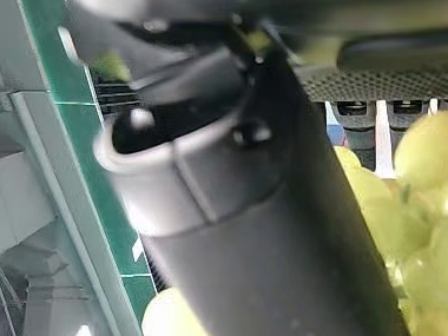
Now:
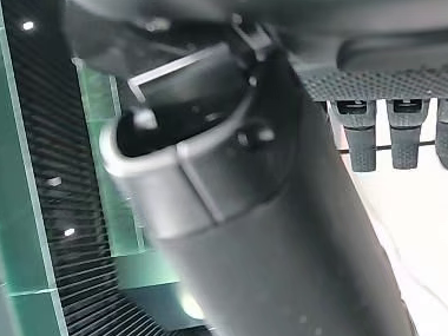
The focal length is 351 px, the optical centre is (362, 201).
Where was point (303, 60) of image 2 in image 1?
on the gripper
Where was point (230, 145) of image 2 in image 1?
on the gripper
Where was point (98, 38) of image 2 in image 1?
on the gripper
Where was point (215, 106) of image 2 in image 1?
on the gripper
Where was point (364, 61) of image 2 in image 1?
on the gripper
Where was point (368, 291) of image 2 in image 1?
on the gripper
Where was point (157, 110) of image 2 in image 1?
on the gripper
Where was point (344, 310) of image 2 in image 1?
on the gripper
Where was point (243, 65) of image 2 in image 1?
on the gripper
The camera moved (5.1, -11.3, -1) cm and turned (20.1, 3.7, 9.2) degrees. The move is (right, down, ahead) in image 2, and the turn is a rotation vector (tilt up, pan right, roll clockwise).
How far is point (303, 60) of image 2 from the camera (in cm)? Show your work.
Same point in image 1: it moves with the camera, so can't triangulate
Depth by eye: about 6.2 cm
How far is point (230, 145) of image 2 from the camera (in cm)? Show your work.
Same point in image 1: it moves with the camera, so can't triangulate
Depth by eye: about 5.1 cm
